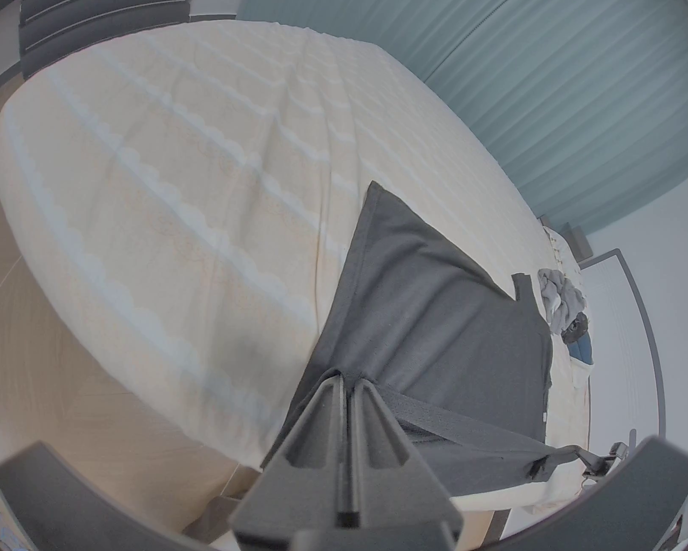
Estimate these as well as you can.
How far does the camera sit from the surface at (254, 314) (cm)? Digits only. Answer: 15.0
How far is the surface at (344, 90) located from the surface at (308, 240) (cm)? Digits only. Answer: 33.6
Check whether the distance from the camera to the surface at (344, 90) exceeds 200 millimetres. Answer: yes
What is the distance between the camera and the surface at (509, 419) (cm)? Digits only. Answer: 24.2
